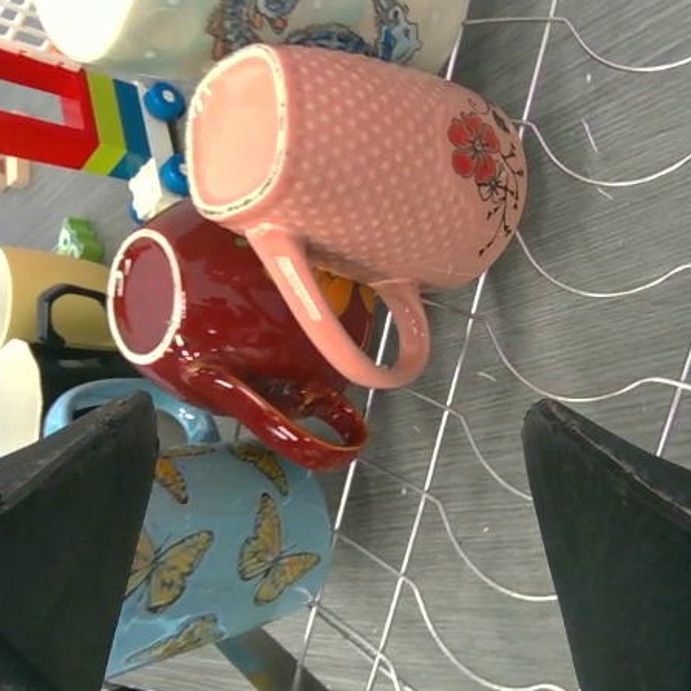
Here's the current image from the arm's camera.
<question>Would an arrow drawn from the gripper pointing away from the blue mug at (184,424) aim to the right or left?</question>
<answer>Right.</answer>
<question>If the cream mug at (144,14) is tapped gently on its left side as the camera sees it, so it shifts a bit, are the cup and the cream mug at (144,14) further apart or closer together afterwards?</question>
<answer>Closer together.</answer>
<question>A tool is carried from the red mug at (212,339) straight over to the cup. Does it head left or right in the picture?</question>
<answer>Right.</answer>
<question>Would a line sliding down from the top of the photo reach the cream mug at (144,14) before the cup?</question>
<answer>Yes.</answer>
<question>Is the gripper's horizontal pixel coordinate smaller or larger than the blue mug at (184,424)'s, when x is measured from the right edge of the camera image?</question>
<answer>Smaller.</answer>
